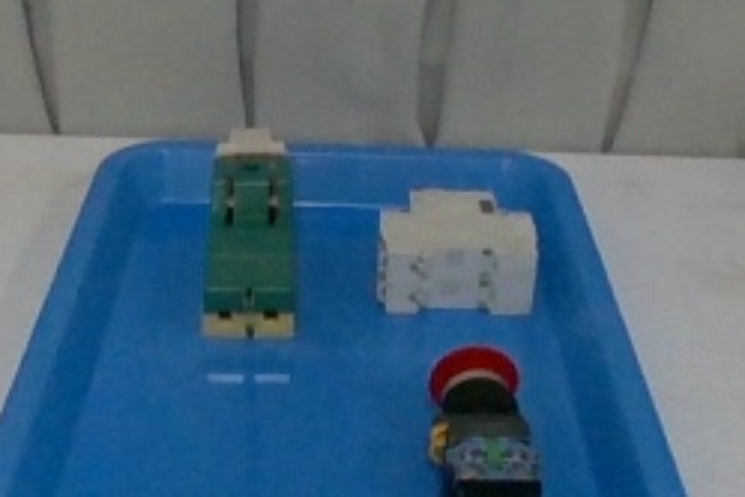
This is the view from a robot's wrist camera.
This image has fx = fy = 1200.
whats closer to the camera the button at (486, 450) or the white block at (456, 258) The button
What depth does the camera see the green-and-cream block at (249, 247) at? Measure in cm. 58.9 cm
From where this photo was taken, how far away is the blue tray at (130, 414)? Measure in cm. 52.2 cm
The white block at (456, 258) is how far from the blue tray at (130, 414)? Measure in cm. 17.5 cm
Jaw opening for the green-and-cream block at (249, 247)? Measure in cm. 4.2 cm
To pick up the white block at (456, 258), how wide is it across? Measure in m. 0.076 m
